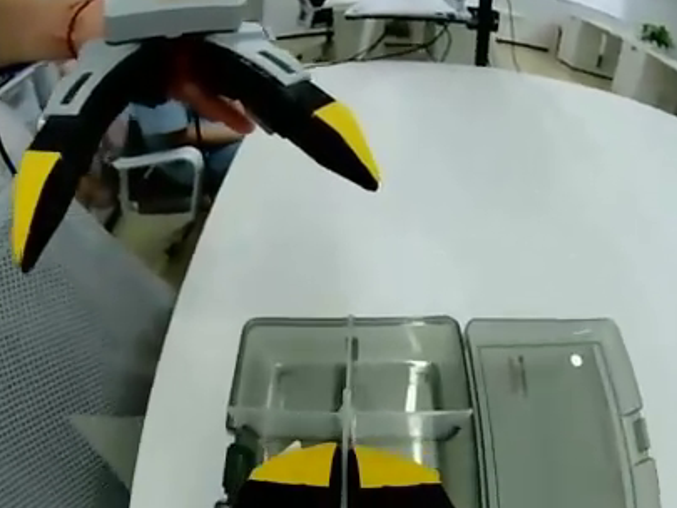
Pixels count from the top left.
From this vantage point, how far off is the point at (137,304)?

approximately 23.2 cm

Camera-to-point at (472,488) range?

approximately 12.6 cm

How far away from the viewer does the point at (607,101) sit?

approximately 55.3 cm

